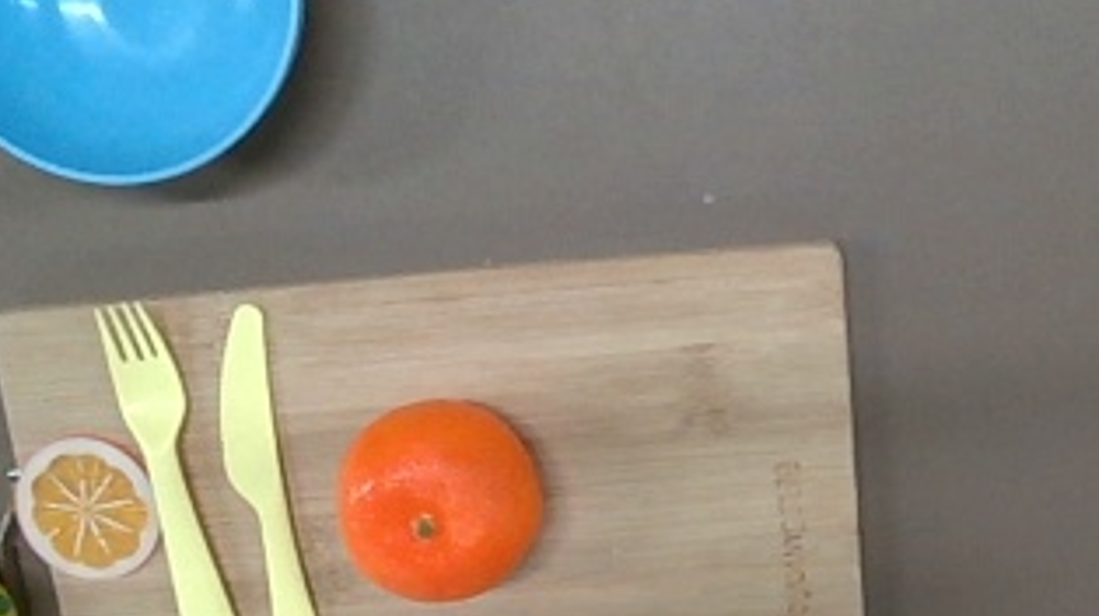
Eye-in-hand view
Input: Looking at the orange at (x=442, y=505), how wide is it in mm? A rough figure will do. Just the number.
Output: 72
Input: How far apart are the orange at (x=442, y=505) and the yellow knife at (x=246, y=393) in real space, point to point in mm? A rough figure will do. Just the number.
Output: 106
